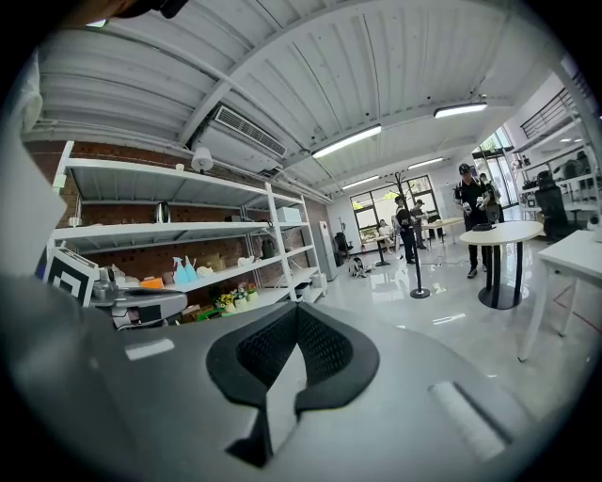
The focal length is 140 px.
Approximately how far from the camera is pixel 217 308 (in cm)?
119.4

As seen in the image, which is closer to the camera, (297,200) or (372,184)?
(297,200)

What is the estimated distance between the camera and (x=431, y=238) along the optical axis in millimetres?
3514

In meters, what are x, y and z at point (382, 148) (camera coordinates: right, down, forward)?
(1.995, -2.205, 2.751)

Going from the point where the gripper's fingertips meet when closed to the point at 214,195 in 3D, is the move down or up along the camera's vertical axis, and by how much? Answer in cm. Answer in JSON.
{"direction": "up", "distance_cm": 54.3}

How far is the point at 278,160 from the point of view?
2.658m

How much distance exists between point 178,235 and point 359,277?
3.260 m

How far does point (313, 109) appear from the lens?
1.545 meters

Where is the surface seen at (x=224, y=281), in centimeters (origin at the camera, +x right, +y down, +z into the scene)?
(-89.8, 48.8, 157.2)

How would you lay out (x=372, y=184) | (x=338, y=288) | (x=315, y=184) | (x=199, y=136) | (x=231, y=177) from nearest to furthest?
1. (x=199, y=136)
2. (x=231, y=177)
3. (x=338, y=288)
4. (x=315, y=184)
5. (x=372, y=184)

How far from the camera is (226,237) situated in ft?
5.598

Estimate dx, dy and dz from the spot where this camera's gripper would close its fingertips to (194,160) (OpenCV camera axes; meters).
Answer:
(-0.923, -0.768, 0.893)

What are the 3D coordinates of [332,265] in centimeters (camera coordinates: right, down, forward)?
(83.3, 59.9, 341.2)

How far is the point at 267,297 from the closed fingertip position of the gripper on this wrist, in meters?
1.513

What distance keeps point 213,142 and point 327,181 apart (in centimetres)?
352.4

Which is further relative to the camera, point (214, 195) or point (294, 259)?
point (294, 259)

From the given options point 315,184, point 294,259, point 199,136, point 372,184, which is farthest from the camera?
point 372,184

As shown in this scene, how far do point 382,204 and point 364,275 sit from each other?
11.115 ft

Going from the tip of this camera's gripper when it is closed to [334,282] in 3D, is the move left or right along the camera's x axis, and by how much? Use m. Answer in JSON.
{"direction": "right", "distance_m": 0.818}

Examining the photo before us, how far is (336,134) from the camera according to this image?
83.80 inches

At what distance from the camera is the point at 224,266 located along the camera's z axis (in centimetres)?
128.3

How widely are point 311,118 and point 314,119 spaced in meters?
0.056

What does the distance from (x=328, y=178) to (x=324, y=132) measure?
2189 millimetres

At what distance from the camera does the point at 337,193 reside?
553.8 centimetres

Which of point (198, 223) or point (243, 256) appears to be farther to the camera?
point (243, 256)

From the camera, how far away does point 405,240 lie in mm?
2841

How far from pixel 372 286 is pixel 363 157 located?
3081mm
